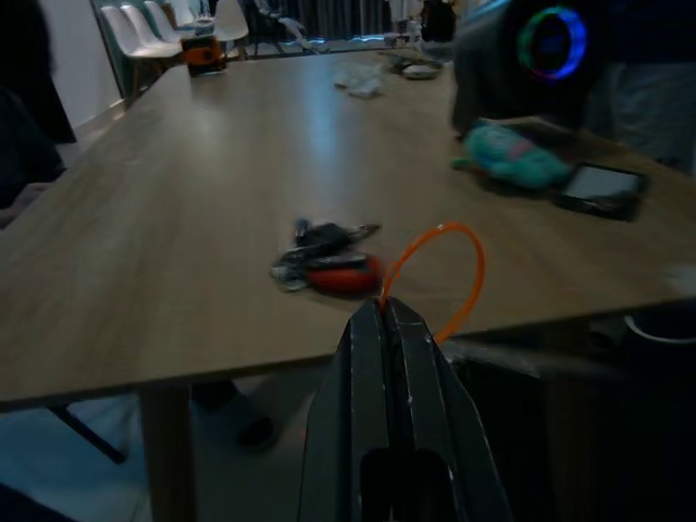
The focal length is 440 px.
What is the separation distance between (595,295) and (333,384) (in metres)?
0.26

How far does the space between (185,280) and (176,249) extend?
4.6 centimetres

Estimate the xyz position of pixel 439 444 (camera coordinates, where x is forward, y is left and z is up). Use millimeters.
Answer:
(66, -14, -28)

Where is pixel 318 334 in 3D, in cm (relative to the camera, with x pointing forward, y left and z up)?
(25.8, 1.8, -4.3)

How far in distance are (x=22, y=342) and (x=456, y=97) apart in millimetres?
487

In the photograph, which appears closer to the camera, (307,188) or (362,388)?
(362,388)

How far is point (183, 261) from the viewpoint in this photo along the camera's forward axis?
1.082 ft

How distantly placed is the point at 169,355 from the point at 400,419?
21.2cm

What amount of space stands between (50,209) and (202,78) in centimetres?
62.0

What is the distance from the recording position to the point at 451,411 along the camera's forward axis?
0.228ft

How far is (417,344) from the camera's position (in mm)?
84

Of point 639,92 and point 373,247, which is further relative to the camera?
point 639,92

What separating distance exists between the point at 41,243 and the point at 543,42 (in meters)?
0.50

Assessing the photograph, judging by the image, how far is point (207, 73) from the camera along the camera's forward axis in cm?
98.1

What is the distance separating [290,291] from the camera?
11.49 inches

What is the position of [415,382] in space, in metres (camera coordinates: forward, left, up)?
(0.075, -0.011, -0.021)

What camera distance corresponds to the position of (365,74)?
2.871 feet

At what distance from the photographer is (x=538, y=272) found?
0.30 m

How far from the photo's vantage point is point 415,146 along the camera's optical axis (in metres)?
0.52

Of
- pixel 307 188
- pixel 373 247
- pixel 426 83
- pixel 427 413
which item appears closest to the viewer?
pixel 427 413

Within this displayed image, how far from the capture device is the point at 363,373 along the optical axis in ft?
0.25

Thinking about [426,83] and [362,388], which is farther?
[426,83]

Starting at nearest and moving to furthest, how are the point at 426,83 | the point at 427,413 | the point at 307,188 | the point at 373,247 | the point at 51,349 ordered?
1. the point at 427,413
2. the point at 51,349
3. the point at 373,247
4. the point at 307,188
5. the point at 426,83
